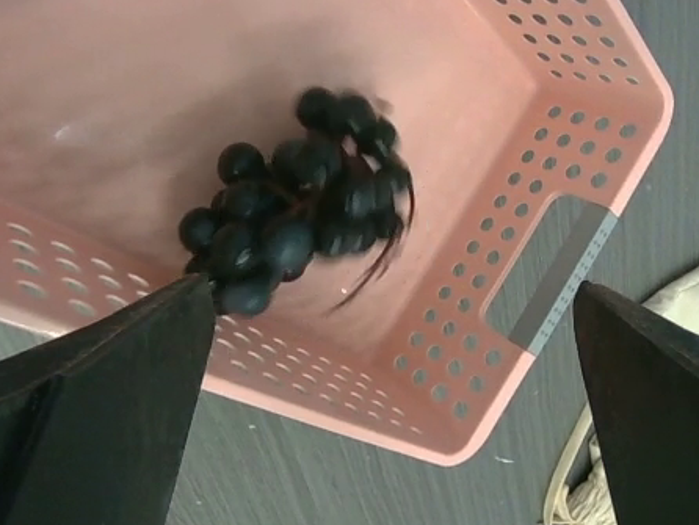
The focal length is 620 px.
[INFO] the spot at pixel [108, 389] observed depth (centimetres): 10.1
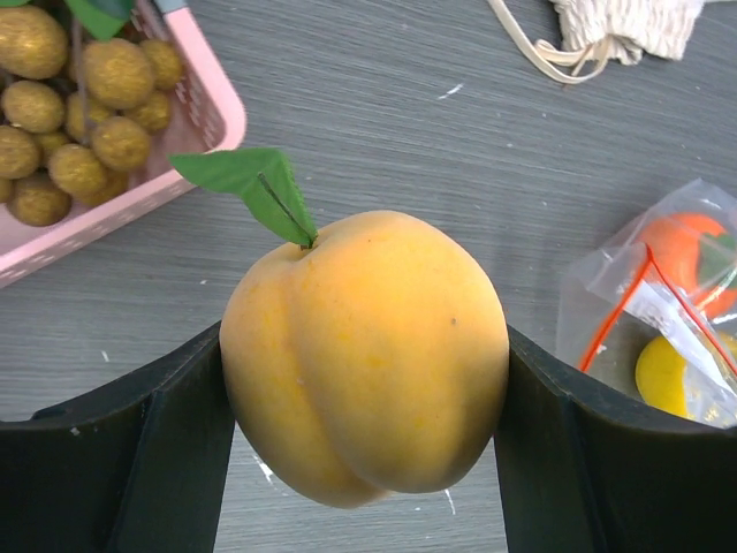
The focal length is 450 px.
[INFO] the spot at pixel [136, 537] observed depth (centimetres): 7.9
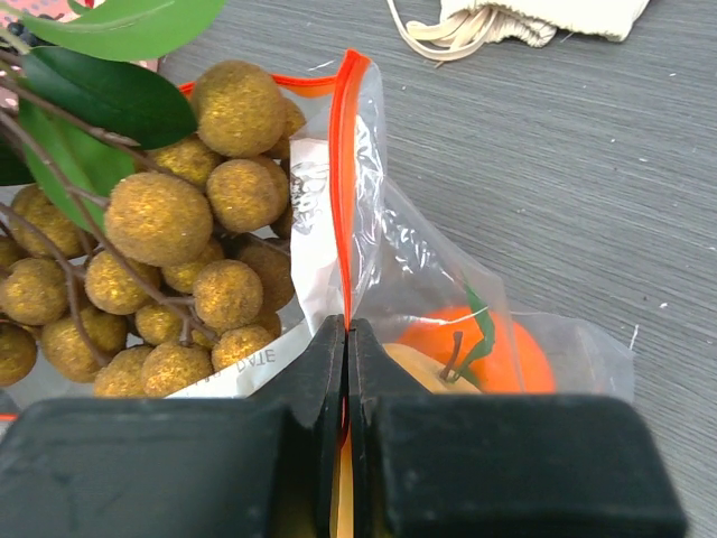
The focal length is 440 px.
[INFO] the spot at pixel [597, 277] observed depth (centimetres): 25.0
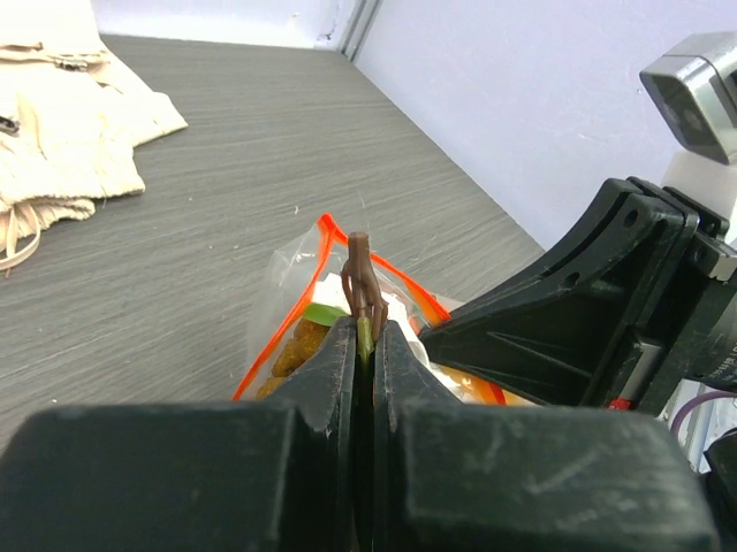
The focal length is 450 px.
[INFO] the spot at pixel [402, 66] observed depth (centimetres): 76.5
